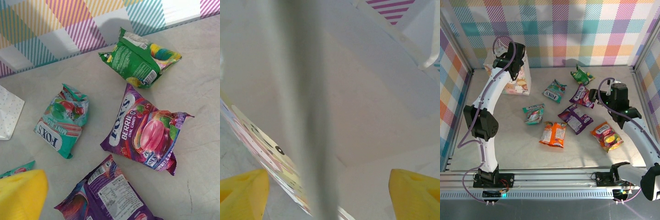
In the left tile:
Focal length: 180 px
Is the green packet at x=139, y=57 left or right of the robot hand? right
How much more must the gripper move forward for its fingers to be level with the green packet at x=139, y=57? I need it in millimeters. 310
